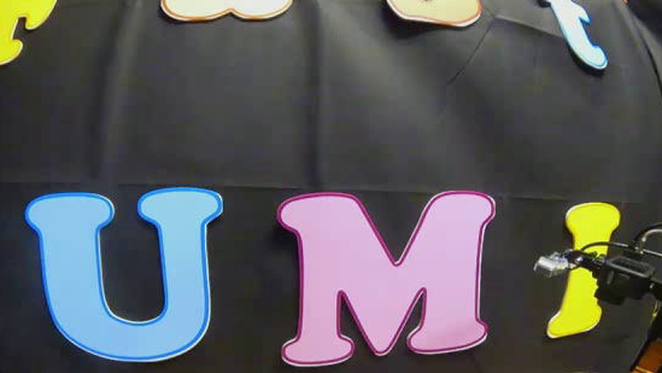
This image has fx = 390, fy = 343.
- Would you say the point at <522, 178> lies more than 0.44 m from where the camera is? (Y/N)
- Y
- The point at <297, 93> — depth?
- 0.561 m
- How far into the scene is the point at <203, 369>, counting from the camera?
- 0.534 m
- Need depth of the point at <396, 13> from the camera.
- 0.581 m
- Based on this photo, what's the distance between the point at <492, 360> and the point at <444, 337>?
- 0.131 m
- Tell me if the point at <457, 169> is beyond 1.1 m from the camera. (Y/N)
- N
